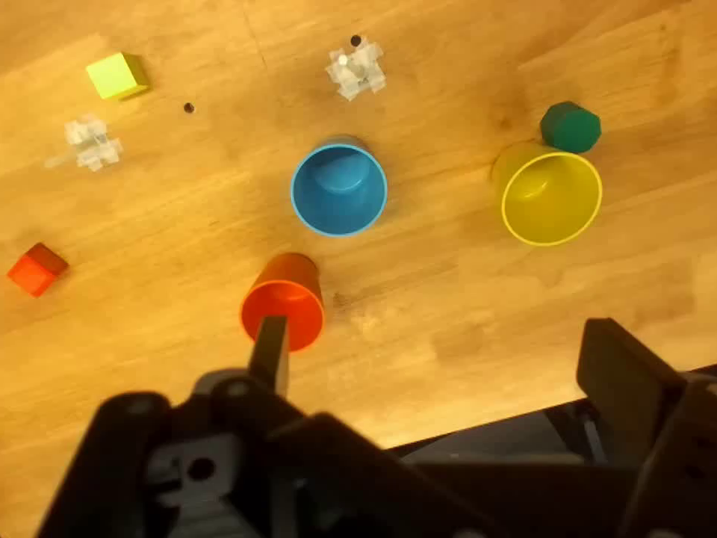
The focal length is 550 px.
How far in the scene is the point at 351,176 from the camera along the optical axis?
1.689 feet

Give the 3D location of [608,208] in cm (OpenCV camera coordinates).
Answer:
(23.7, -5.8, 53.7)

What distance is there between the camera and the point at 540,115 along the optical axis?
498mm

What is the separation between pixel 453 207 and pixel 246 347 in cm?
27.0

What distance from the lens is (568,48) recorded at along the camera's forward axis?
474mm

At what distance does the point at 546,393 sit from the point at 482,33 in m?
0.39

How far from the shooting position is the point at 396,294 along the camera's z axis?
57.6cm

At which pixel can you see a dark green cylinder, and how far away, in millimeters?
(570, 128), 462 millimeters

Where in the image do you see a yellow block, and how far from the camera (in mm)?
(116,76), 450 mm

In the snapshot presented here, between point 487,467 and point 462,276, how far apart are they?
480 millimetres

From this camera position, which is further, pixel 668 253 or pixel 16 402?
pixel 16 402

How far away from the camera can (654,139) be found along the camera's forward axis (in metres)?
0.51

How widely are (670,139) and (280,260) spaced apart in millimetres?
372

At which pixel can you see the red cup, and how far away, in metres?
(289, 272), 0.495 metres

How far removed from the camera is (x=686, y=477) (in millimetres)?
86

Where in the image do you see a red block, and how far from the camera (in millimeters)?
(36, 270), 527 millimeters

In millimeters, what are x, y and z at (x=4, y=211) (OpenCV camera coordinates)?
(-354, -57, 531)

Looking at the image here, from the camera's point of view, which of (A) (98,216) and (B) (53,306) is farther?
(B) (53,306)

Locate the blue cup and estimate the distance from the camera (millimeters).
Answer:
(339, 190), 520 millimeters

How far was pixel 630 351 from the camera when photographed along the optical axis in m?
0.14

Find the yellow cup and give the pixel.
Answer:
(547, 198)

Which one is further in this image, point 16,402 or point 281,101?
point 16,402

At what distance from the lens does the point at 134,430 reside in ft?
0.32
